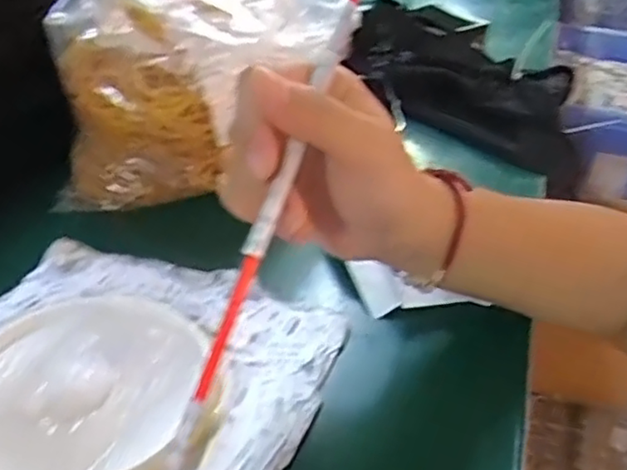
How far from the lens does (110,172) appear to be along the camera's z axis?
460mm

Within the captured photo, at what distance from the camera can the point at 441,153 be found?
1.823ft

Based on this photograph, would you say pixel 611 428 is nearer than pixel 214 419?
No

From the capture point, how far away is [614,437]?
864 mm

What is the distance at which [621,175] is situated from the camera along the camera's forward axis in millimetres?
1222

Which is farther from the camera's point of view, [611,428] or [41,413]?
[611,428]

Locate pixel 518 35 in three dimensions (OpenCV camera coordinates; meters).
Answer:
(0.247, -0.240, 0.770)

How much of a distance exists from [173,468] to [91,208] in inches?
11.60

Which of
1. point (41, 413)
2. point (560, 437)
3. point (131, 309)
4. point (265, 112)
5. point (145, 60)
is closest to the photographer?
point (265, 112)

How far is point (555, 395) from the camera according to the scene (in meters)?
0.91

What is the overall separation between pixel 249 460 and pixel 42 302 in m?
0.17

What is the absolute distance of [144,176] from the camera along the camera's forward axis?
17.97 inches

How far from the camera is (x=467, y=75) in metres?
0.58

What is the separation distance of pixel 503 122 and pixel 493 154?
0.093 feet

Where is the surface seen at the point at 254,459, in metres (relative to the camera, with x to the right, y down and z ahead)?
(-0.027, 0.105, 0.300)

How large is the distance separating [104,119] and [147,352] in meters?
0.17

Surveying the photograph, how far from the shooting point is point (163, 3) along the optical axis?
0.40 m

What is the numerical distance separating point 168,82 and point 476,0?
0.62 meters

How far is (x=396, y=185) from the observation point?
0.882 feet

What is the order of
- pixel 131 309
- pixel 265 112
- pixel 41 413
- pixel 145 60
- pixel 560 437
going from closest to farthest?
1. pixel 265 112
2. pixel 41 413
3. pixel 131 309
4. pixel 145 60
5. pixel 560 437

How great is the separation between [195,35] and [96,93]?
7.7 cm

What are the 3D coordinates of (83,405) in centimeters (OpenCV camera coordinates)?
(-10.9, 8.1, 31.3)

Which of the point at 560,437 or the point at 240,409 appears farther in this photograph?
the point at 560,437
